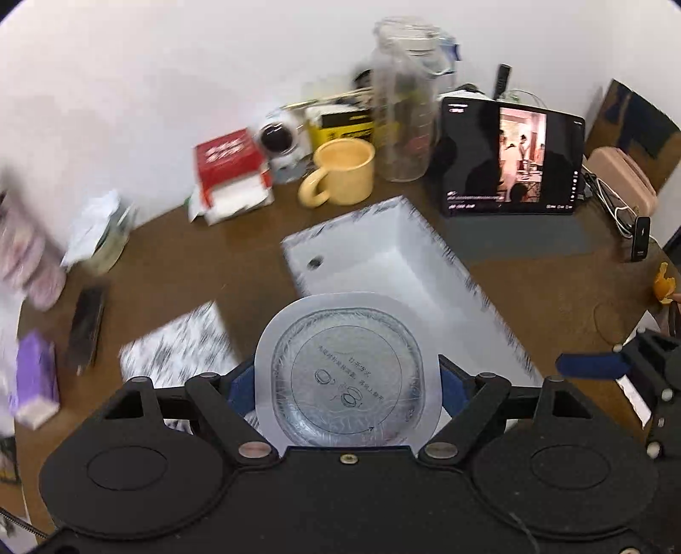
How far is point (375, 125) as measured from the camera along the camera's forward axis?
477mm

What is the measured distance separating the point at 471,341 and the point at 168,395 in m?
0.332

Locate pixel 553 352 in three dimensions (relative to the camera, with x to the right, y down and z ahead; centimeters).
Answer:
(27.5, 9.5, 35.2)

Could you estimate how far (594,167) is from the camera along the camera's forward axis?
0.805 metres

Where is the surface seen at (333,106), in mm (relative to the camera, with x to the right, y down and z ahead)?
(-23, -307, 500)

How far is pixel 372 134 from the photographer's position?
0.529 metres

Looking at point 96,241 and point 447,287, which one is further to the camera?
point 96,241

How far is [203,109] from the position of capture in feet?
1.453

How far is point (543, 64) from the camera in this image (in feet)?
2.010

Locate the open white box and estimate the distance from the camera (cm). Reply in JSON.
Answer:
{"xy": [396, 264], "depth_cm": 43.6}

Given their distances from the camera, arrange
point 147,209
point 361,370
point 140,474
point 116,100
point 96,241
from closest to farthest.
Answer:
point 140,474 < point 361,370 < point 116,100 < point 96,241 < point 147,209

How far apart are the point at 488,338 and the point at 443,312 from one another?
0.089 metres

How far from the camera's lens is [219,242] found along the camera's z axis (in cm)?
48.4

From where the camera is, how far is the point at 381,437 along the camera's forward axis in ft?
0.389

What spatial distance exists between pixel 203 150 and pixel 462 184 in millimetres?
436

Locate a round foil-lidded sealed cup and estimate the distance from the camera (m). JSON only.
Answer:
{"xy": [347, 376], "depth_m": 0.128}

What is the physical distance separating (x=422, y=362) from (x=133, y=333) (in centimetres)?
44.6

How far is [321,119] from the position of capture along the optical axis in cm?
49.3

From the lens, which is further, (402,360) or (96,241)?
(96,241)
